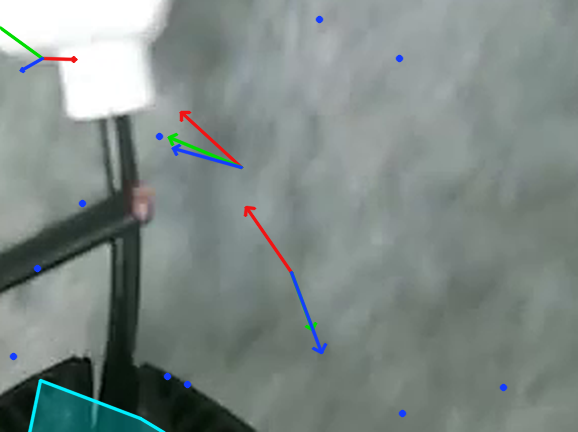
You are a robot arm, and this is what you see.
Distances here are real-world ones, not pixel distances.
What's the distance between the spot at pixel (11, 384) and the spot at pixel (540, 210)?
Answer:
distance from the spot at pixel (11, 384) to the spot at pixel (540, 210) is roughly 7.8 cm
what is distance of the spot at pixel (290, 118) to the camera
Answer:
Looking through the camera, the spot at pixel (290, 118) is about 12.3 cm away.
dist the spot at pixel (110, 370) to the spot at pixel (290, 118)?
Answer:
The vector from the spot at pixel (110, 370) to the spot at pixel (290, 118) has a length of 4.2 cm.
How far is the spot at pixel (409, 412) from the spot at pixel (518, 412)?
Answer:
The distance separating the spot at pixel (409, 412) and the spot at pixel (518, 412) is roughly 1.7 cm.
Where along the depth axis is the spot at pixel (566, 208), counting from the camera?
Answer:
In camera coordinates, the spot at pixel (566, 208) has a depth of 13.4 cm.
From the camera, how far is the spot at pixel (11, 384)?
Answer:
Seen from the camera, the spot at pixel (11, 384) lies at a depth of 12.3 cm.
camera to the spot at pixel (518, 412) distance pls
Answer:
Measured from the camera, the spot at pixel (518, 412) is 14.0 cm away.
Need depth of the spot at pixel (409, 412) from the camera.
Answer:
Looking through the camera, the spot at pixel (409, 412) is about 13.6 cm away.
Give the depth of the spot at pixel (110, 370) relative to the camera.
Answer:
The camera's distance to the spot at pixel (110, 370) comes out to 12.1 cm.
